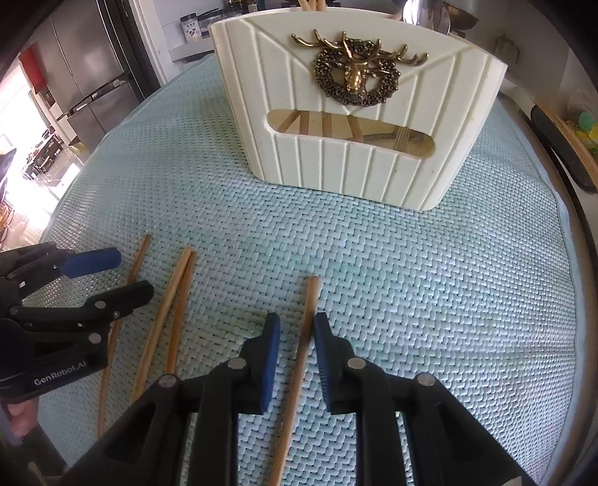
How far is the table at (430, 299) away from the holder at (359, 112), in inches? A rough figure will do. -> 5
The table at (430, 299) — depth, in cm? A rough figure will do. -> 12
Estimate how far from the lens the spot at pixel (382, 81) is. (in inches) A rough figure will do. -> 3
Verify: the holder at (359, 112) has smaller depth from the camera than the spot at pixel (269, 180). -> yes
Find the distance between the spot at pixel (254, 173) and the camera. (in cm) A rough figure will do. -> 17
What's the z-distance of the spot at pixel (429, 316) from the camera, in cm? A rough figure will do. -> 12
